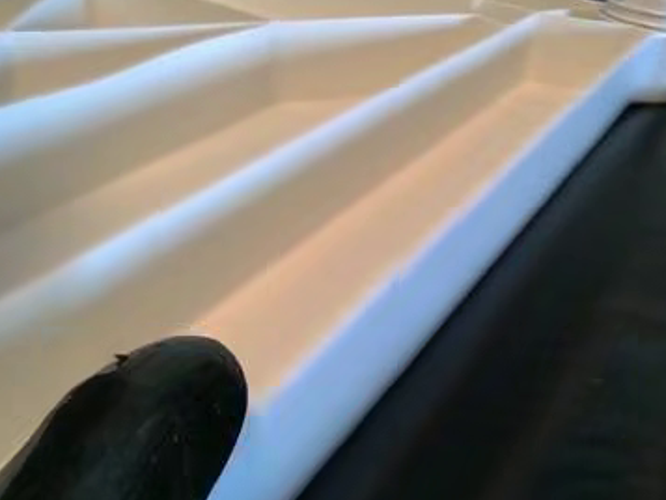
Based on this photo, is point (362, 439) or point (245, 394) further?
point (362, 439)

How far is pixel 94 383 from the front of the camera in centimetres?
7.7

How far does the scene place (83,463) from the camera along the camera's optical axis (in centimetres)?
6.8

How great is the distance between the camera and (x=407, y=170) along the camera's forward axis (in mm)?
235

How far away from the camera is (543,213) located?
0.789ft

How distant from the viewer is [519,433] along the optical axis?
0.533 ft

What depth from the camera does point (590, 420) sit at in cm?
16.6

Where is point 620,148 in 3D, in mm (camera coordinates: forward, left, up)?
(308, -120, 43)

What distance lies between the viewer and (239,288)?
0.174m

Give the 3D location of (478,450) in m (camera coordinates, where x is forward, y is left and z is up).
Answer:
(0.157, -0.031, -0.043)

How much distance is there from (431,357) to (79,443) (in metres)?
0.120

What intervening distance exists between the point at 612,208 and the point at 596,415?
0.378ft

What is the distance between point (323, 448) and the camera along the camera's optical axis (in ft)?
0.472

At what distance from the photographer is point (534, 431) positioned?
0.535 ft

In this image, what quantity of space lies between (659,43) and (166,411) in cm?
32.7

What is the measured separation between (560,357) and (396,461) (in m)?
0.060

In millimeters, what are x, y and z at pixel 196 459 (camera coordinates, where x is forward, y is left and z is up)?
(82, 15, -23)

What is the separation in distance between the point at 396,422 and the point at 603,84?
0.165m

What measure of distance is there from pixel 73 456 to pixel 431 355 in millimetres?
121
